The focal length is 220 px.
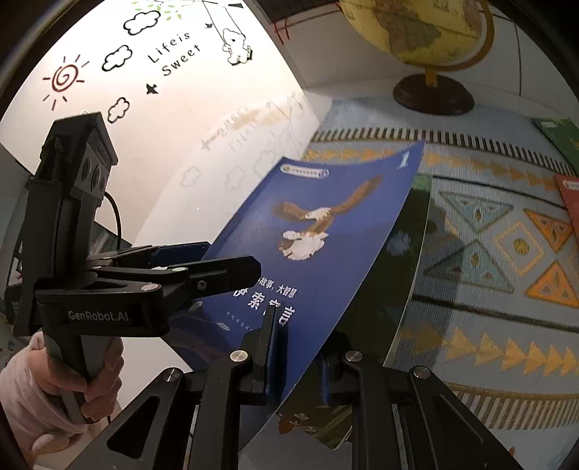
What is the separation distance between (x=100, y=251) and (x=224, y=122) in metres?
1.178

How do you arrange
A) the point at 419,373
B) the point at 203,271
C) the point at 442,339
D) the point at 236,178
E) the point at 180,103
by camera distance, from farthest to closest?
the point at 180,103
the point at 236,178
the point at 442,339
the point at 203,271
the point at 419,373

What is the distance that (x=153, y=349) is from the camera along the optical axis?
0.256 metres

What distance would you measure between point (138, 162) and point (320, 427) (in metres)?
1.478

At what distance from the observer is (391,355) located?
14.4 centimetres

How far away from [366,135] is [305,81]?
290 millimetres

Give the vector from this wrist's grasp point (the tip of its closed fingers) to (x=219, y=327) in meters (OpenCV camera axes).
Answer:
(-0.056, 0.018, 0.028)

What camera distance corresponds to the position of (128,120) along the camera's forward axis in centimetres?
87.4

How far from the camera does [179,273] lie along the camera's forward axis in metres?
0.092

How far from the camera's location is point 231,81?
4.392 feet

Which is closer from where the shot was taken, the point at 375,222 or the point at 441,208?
the point at 375,222

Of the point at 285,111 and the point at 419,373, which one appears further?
the point at 285,111

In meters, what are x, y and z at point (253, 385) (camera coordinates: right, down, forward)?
(-0.013, 0.045, 0.068)

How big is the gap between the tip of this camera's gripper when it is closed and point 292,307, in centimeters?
0.8

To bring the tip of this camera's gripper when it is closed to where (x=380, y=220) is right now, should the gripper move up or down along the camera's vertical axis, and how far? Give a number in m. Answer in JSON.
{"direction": "up", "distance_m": 0.059}

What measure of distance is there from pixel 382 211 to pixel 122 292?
153 mm

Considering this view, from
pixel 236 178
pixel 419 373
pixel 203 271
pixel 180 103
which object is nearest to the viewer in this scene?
pixel 419 373

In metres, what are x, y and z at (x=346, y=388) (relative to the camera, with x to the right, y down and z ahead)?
(0.019, 0.047, 0.067)

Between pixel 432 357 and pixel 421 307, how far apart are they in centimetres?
4.0

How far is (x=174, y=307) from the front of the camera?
0.080m

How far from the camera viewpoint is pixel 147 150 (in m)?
1.049

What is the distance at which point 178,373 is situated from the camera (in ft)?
0.215

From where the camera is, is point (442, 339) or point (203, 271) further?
point (442, 339)

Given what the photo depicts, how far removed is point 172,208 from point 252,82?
176.2 cm

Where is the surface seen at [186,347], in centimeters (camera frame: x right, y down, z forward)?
(-8.6, 7.6, 15.7)

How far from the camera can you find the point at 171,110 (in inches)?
42.25

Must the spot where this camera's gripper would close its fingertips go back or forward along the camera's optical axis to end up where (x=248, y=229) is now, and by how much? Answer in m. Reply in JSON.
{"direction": "forward", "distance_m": 0.069}
